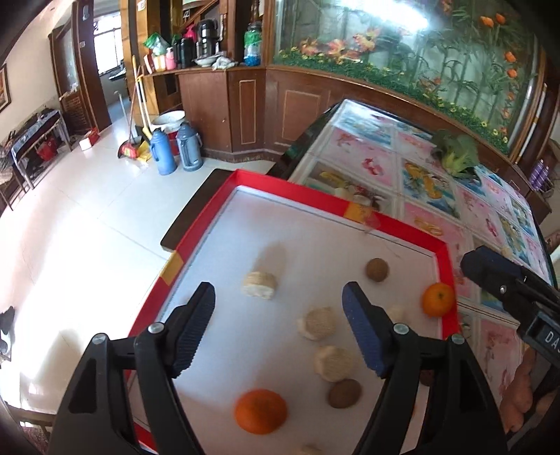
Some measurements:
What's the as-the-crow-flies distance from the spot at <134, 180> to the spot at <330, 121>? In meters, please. Around 1.594 m, point to point.
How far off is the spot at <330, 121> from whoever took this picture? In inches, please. Close to 15.6 in.
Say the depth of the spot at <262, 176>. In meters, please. Approximately 0.219 m.
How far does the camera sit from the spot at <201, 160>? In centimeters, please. 147.0 cm.
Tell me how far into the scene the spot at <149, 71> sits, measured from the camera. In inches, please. 43.1 in or so.
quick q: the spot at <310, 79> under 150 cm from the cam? Yes
